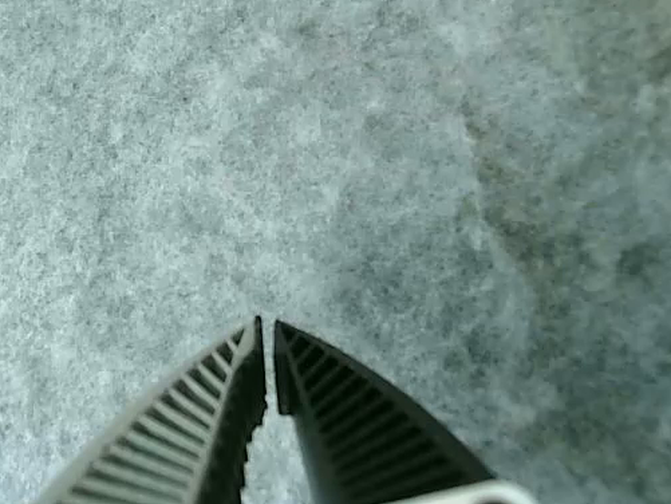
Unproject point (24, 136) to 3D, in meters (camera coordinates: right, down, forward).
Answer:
(-0.098, -0.036, 0.187)

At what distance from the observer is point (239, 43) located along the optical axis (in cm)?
16.3

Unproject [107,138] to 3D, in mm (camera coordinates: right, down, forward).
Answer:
(-67, -33, 175)

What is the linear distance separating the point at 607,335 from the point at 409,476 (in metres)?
0.06

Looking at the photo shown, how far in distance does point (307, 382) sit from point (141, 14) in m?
0.13

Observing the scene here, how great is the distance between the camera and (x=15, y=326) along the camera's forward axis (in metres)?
0.18

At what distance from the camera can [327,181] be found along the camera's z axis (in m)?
0.15

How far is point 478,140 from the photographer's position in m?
0.14

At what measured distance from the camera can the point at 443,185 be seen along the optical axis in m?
0.14

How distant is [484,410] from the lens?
13.7cm

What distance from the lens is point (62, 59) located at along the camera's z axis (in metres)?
0.19

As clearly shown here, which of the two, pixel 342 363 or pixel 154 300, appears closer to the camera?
pixel 342 363

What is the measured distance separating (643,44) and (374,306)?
0.08 metres

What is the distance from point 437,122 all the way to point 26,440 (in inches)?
5.78

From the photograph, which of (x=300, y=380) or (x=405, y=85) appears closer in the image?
(x=300, y=380)

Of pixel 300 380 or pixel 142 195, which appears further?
pixel 142 195

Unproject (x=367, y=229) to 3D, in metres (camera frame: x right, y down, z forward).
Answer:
(0.008, -0.005, 0.147)

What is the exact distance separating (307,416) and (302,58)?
3.71 inches

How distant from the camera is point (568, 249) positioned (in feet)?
0.44

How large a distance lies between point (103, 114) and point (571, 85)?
12.8 cm

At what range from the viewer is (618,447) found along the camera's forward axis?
0.423 feet
